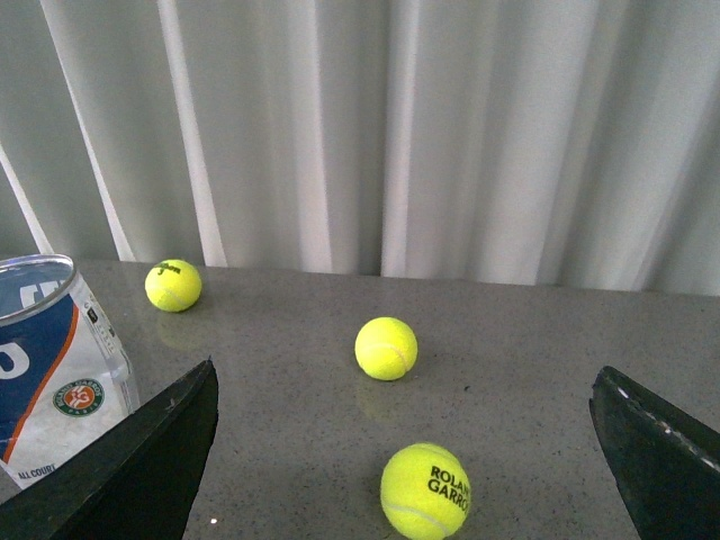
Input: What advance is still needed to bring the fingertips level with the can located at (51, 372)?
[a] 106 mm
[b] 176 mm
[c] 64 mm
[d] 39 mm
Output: [a] 106 mm
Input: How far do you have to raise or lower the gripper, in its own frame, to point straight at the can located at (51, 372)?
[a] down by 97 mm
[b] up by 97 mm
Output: [a] down by 97 mm
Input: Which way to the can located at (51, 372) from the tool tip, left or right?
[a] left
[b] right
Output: [a] left
